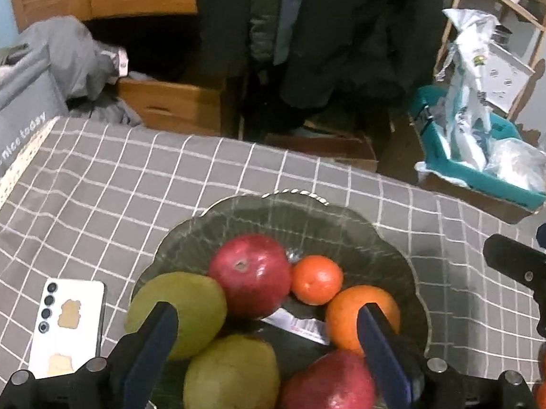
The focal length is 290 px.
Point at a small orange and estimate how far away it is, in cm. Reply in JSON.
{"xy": [316, 277], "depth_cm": 24.2}
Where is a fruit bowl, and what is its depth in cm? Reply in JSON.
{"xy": [308, 226], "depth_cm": 30.5}
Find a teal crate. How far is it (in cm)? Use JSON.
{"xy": [427, 95], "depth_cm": 53.0}
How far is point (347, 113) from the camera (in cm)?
83.0
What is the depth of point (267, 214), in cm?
31.0
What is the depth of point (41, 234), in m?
0.266
